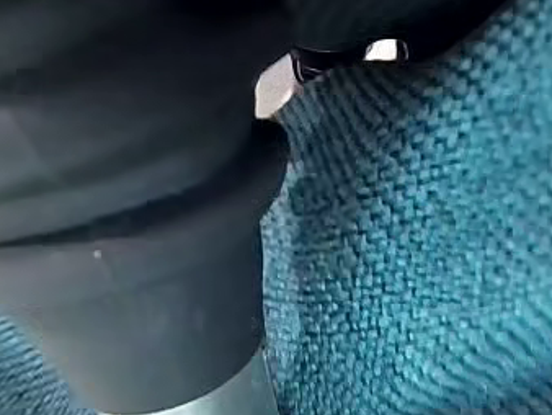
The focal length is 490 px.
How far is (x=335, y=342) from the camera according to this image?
7.1 cm

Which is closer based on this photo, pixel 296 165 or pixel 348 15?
pixel 348 15

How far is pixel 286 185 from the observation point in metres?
0.081

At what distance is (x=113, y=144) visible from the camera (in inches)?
1.80

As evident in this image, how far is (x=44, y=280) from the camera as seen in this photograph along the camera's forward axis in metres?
0.051

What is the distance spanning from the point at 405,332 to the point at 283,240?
24 millimetres

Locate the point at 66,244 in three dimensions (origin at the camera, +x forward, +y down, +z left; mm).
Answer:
(51, 4, 22)

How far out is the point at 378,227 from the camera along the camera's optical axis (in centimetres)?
7.0

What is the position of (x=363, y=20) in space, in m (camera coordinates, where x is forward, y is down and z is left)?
(0.061, -0.020, -0.010)

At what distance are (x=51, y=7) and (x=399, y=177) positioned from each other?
4.7 cm

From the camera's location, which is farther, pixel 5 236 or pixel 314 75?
pixel 314 75

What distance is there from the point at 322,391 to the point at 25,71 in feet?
0.183

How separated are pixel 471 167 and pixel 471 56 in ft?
0.044

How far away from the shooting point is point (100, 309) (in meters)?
0.053

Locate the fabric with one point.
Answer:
(399,327)

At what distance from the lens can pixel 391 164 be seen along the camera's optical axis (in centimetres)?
7.1

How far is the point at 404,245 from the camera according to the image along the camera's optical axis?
68 millimetres
